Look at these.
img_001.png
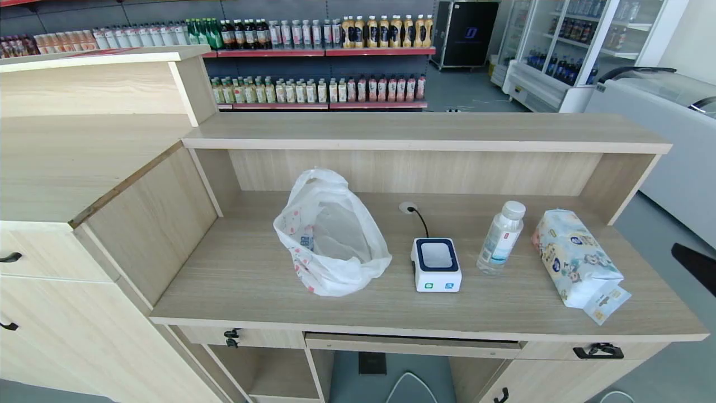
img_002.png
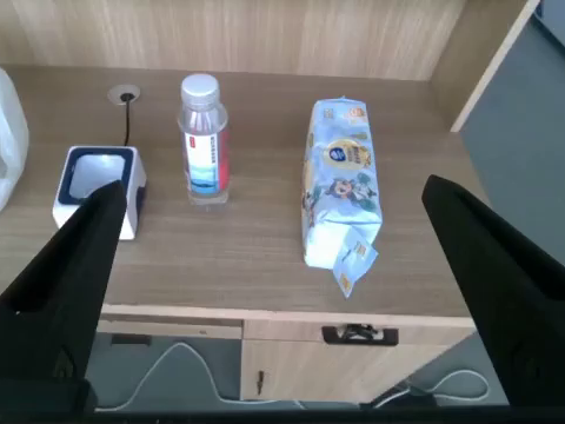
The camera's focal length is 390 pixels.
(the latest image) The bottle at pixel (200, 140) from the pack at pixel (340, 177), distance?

Close to 0.181m.

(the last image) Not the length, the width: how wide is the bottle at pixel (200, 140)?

roughly 0.052m

